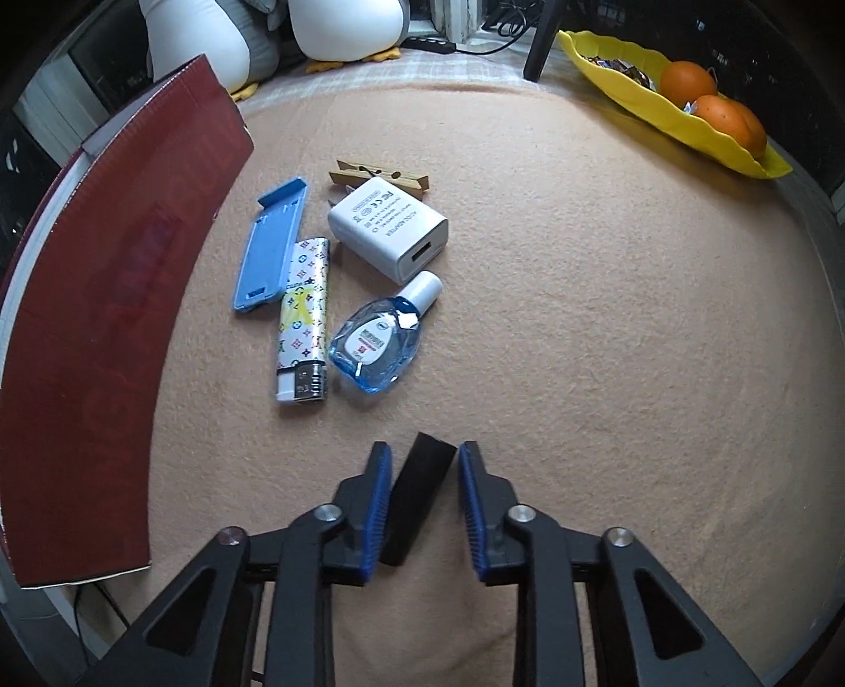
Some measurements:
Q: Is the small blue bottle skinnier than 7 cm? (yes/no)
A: Yes.
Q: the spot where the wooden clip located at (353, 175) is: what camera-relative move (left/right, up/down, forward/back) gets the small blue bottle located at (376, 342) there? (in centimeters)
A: left 2.1, up 9.8 and forward 3.4
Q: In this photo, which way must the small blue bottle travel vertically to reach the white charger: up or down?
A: up
